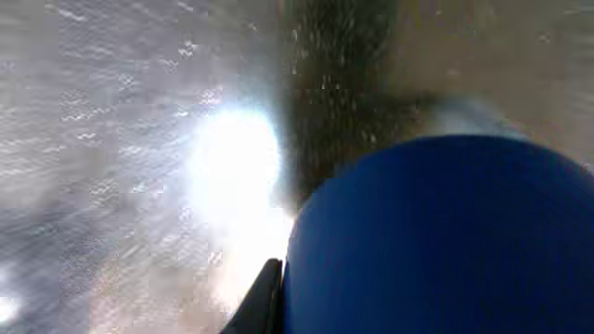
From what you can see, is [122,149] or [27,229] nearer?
[122,149]

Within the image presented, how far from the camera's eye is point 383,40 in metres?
0.09

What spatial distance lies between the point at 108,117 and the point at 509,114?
0.449ft

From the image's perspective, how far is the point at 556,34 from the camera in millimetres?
83

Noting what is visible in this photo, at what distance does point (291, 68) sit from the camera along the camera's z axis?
96 millimetres

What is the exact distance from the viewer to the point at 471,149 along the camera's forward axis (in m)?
0.07

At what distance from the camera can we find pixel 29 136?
0.12 meters

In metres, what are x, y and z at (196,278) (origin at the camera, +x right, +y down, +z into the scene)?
(-0.046, 0.050, 0.140)

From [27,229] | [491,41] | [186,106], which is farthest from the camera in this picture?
[27,229]

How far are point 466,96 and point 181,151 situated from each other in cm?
9.9

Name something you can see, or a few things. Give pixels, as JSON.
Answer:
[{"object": "roll", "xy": [436, 242]}]

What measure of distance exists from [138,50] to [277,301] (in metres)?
0.09

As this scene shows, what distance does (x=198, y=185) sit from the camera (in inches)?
4.69

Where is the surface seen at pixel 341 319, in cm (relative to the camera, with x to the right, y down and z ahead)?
(0.8, 2.7, 5.4)

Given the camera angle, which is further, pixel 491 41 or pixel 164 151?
pixel 164 151

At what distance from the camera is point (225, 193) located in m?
0.12

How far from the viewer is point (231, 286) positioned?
0.454ft
